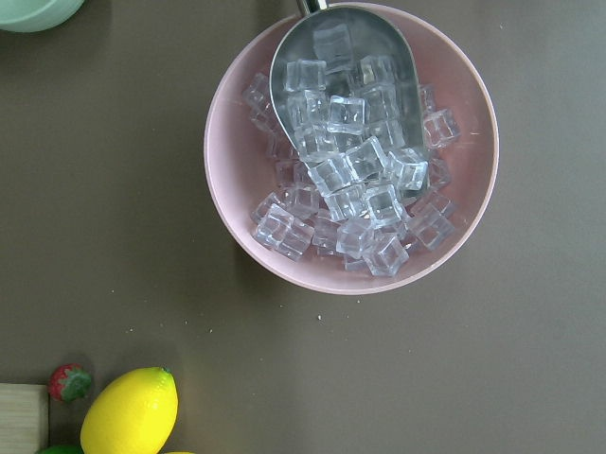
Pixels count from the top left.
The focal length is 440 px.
Operator: The spot at <450, 121> or the spot at <423, 380>, which one's closer?
Robot: the spot at <450, 121>
Operator: How far off is the spot at <365, 120> from whoever took this picture?
Robot: 0.30 m
Operator: Is the spot at <230, 371> set back farther from the camera than the spot at <392, 143>?
Robot: yes
